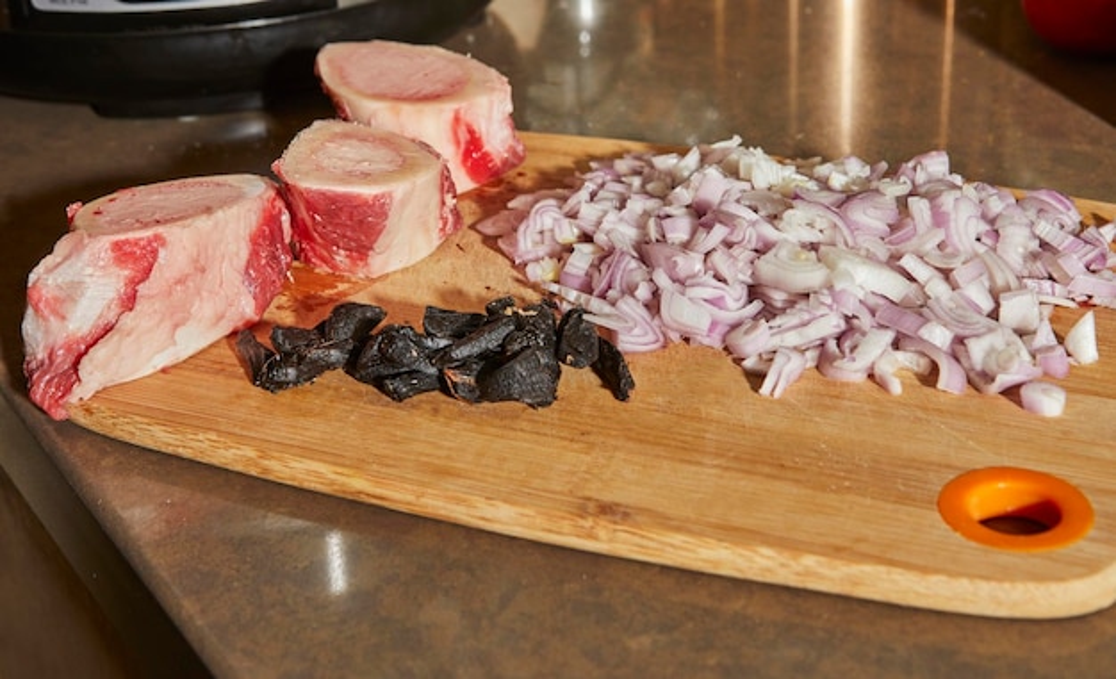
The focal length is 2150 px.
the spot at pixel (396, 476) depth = 0.544 metres
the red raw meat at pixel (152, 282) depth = 0.588 metres
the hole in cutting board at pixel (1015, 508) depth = 0.536 metres
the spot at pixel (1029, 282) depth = 0.602 metres
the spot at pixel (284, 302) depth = 0.632 metres
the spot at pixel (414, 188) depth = 0.628 metres
